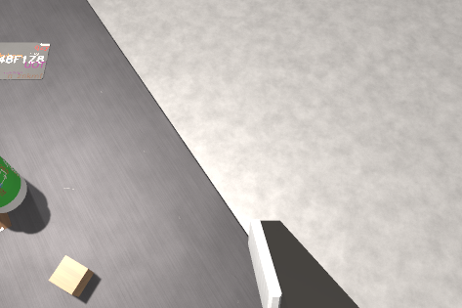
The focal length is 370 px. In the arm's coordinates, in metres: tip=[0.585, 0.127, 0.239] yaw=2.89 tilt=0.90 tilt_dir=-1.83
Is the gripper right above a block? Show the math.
Block: at (71, 276)
Where the gripper would land, going straight down: (158, 306)
Error right in the picture: about -0.072 m
Error up in the picture: about 0.022 m
Picture right, in the arm's axes = (cos(yaw), sin(yaw)) = (cos(2.89), sin(2.89)) = (-0.969, 0.249)
Picture up, in the arm's axes = (-sin(yaw), cos(yaw)) = (-0.249, -0.969)
Move = error right * picture right + error up * picture up = -0.072 * (-0.969, 0.249) + 0.022 * (-0.249, -0.969) = (0.064, -0.039) m
Target = tip + move = (0.585, 0.127) + (0.064, -0.039) = (0.649, 0.088) m
Distance to move = sqrt(0.064^2 + (-0.039)^2) = 0.075 m
Lined up (within 0.02 m)? 0.075 >= 0.02, so no
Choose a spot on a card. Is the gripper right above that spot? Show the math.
Card: at (9, 61)
Where the gripper would land, going straight down: (158, 306)
Error right in the picture: about -0.184 m
Error up in the picture: about 0.266 m
Picture right, in the arm's axes = (cos(yaw), sin(yaw)) = (cos(2.89), sin(2.89)) = (-0.969, 0.249)
Picture up, in the arm's axes = (-sin(yaw), cos(yaw)) = (-0.249, -0.969)
Move = error right * picture right + error up * picture up = -0.184 * (-0.969, 0.249) + 0.266 * (-0.249, -0.969) = (0.112, -0.304) m
Target = tip + move = (0.585, 0.127) + (0.112, -0.304) = (0.697, -0.177) m
Distance to move = sqrt(0.112^2 + (-0.304)^2) = 0.324 m
Lined up (within 0.02 m)? 0.324 >= 0.02, so no
